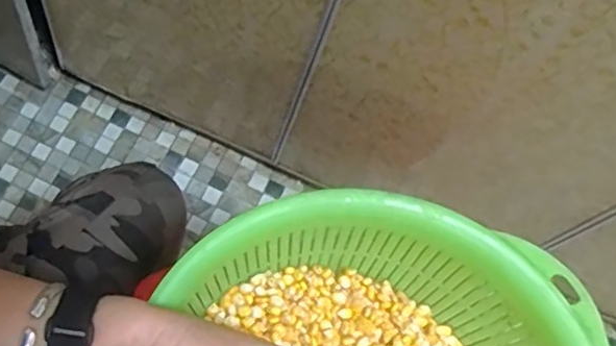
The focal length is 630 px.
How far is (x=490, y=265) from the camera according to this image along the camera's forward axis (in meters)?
0.460

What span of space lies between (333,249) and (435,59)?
310 mm

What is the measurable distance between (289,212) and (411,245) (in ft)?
0.320

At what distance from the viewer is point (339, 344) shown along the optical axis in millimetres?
474

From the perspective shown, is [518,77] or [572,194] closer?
[518,77]

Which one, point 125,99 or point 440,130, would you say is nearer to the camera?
point 440,130

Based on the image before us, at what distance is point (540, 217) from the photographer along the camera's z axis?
2.973 ft

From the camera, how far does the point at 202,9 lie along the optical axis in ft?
2.601

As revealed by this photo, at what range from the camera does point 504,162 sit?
32.93 inches

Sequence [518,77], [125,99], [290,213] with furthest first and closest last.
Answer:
[125,99], [518,77], [290,213]

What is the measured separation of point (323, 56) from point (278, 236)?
0.377 metres

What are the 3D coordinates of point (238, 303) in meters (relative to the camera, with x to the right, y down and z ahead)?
(-0.052, 0.098, 0.466)

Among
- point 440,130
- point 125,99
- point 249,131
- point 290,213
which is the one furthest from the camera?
point 125,99

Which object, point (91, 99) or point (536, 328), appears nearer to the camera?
point (536, 328)

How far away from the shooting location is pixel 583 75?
0.666 meters

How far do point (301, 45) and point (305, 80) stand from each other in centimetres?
6.6

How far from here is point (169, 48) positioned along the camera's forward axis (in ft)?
2.974

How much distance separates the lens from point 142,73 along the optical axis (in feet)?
3.675

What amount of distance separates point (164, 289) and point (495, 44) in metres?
0.430

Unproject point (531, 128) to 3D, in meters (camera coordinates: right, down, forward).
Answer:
(0.239, -0.046, 0.759)

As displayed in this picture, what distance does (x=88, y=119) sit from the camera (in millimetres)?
1092

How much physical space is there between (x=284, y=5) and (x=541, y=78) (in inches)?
10.92

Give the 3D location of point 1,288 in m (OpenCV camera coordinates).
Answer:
(-0.175, 0.066, 0.335)
